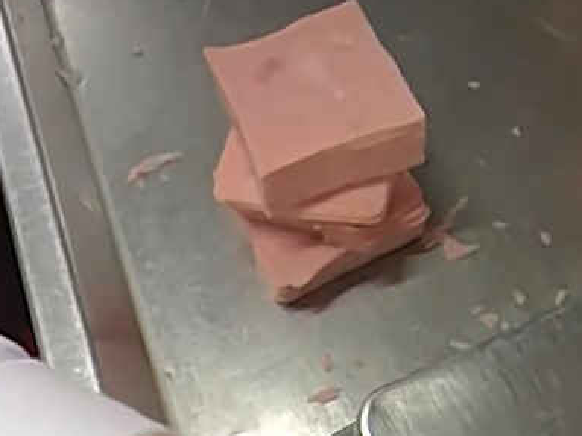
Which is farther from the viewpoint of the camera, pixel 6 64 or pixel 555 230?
pixel 6 64

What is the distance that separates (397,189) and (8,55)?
0.280m

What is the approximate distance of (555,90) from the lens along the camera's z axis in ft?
1.837

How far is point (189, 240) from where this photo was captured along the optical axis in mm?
511

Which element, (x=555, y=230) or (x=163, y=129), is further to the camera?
(x=163, y=129)

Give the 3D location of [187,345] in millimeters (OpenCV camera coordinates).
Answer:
(-56, 69, 482)

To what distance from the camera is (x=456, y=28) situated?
58.4cm

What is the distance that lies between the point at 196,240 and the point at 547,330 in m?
0.235

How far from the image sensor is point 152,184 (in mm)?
533

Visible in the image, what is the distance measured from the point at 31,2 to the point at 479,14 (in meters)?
0.308

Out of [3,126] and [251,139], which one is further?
[3,126]

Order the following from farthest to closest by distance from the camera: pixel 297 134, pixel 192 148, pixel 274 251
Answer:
pixel 192 148 > pixel 274 251 > pixel 297 134

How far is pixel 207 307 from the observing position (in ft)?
1.615

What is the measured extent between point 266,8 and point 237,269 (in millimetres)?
205

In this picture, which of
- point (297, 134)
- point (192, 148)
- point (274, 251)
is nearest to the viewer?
point (297, 134)

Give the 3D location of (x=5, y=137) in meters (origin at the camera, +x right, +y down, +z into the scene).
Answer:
(-0.177, -0.050, 0.550)

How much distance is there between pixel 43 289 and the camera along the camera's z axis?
1.589 ft

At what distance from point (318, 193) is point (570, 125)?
0.193 m

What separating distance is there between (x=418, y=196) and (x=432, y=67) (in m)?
0.125

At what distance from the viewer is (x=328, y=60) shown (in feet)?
1.496

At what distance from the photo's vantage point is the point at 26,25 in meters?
0.596

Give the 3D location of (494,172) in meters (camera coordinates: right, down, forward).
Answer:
(0.121, -0.027, 0.526)

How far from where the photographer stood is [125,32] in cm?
61.5
